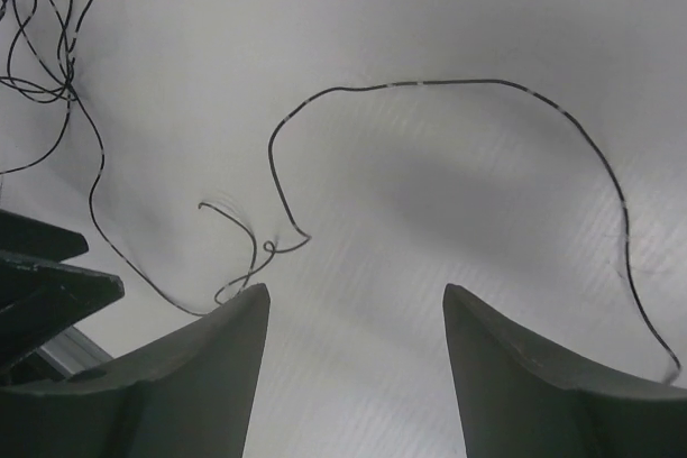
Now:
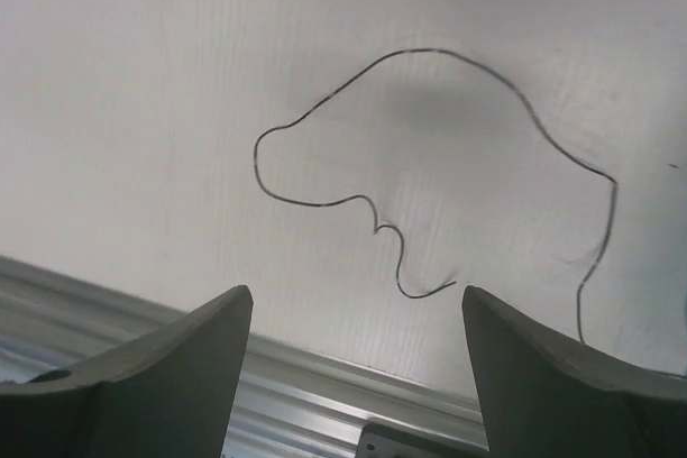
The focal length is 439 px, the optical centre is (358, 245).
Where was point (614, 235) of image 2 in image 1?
out of view
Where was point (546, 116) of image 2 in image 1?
out of view
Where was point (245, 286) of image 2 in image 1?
moved
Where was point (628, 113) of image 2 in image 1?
out of view
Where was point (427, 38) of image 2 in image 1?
out of view
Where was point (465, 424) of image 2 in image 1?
out of view
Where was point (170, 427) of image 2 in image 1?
on the gripper
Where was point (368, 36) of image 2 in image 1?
out of view
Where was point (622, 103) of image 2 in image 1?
out of view
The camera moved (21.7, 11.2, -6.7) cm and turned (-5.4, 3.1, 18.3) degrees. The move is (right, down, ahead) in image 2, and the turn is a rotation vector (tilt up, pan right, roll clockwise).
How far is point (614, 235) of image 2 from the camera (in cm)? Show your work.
Same point in image 1: out of view, so can't triangulate
Depth ≈ 26.0 cm
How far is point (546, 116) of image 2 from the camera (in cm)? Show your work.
Same point in image 1: out of view, so can't triangulate
Depth ≈ 24.0 cm
